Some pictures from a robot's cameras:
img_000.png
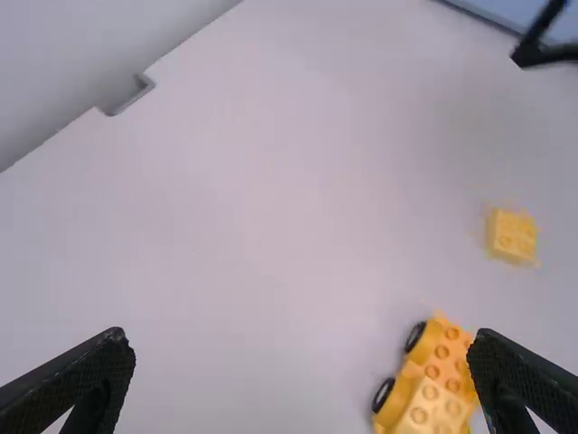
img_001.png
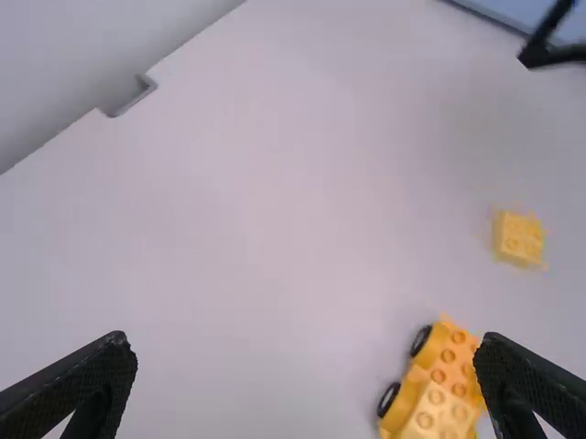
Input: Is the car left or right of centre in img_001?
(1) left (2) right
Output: 2
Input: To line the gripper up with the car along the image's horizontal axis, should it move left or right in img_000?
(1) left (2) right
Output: 2
